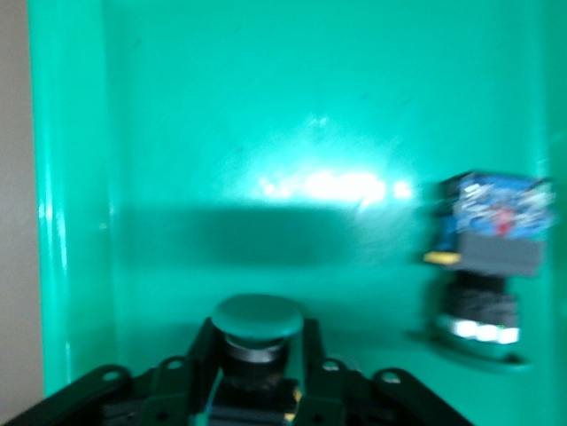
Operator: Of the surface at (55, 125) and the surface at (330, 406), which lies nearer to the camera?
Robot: The surface at (330, 406).
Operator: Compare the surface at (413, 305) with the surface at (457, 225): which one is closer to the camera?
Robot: The surface at (457, 225).
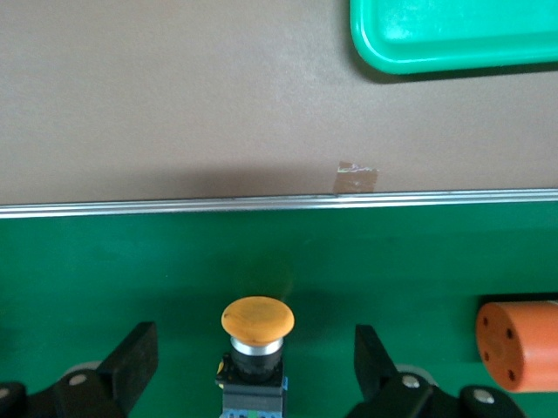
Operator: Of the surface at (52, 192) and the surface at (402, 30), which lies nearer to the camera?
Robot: The surface at (402, 30).
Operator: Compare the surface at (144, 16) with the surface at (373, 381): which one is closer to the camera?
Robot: The surface at (373, 381).
